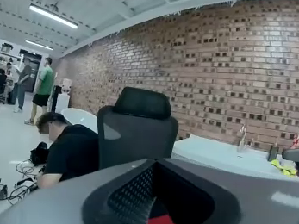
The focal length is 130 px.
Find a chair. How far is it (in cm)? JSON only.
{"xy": [138, 124], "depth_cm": 76.4}
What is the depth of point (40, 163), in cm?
134.7
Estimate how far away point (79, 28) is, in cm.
317.1
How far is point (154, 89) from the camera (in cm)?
170.4
